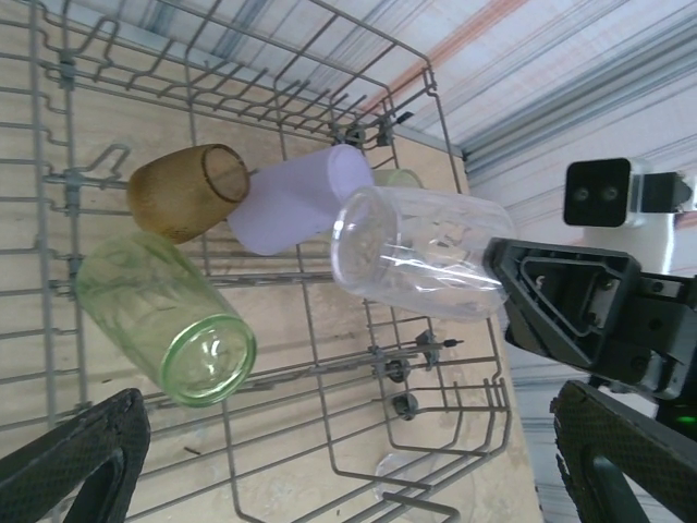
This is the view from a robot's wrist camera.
grip width for the lavender cup at pixel (x=298, y=196) (centimeters): 6.9
measured depth of the lavender cup at pixel (x=298, y=196) (centimeters): 35.7
the lavender cup at pixel (x=298, y=196) measured length (centimeters): 14.4
